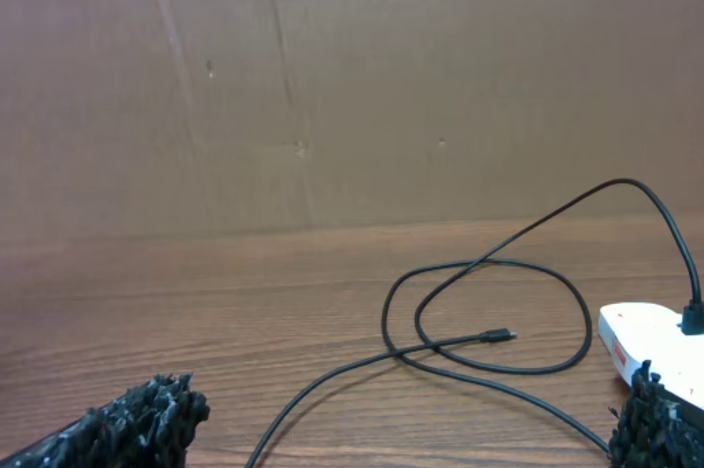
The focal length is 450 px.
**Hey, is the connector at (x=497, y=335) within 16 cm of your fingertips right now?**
Nope

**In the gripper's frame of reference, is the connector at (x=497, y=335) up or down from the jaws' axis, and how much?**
Down 16.8 cm

